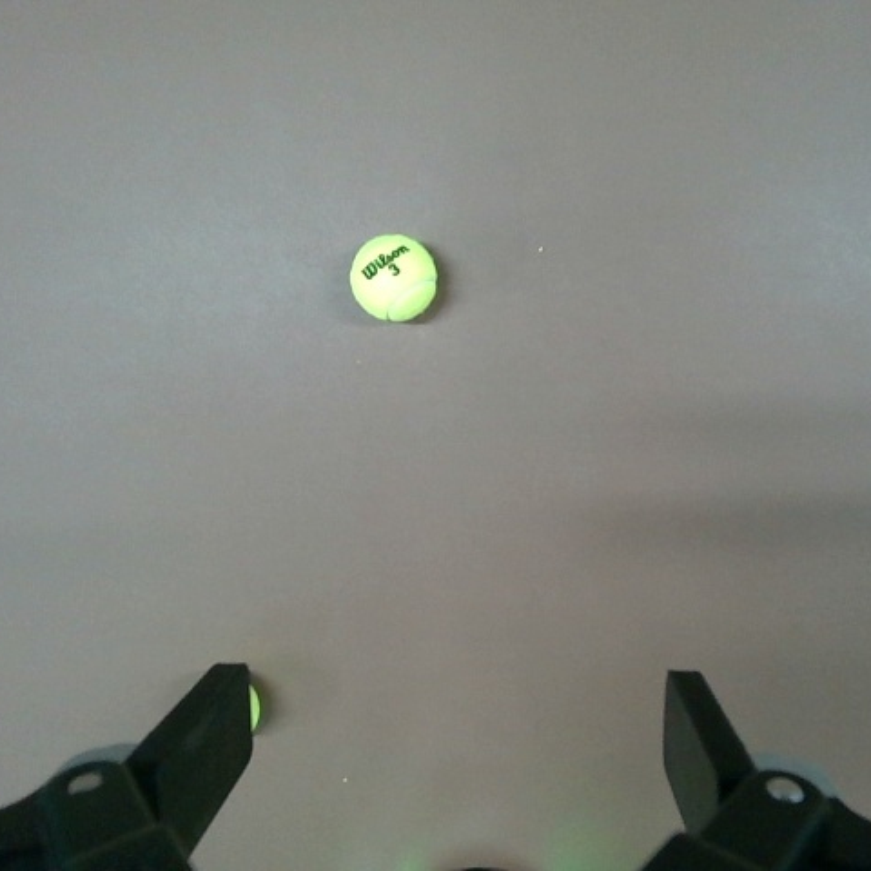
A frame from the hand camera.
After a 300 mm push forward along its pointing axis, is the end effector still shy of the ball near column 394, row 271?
Yes.
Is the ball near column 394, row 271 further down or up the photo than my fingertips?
In the photo, the ball near column 394, row 271 appears further up.
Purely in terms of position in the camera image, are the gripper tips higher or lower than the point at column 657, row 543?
The gripper tips are lower in the camera image.
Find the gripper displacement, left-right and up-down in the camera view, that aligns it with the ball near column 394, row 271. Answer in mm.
Translate 73 mm left and 161 mm up.
